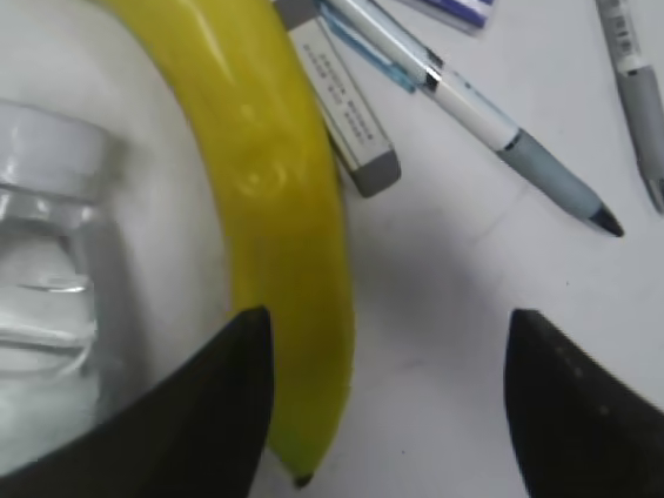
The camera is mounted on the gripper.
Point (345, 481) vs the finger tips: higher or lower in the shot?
Lower
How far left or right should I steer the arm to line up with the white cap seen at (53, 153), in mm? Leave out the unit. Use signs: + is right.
-79
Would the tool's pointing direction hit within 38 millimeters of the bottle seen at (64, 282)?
No
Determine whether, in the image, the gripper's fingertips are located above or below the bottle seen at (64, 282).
Below
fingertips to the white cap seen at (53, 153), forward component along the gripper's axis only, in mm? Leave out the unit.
32
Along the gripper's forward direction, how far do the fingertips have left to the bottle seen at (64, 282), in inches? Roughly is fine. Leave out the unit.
2
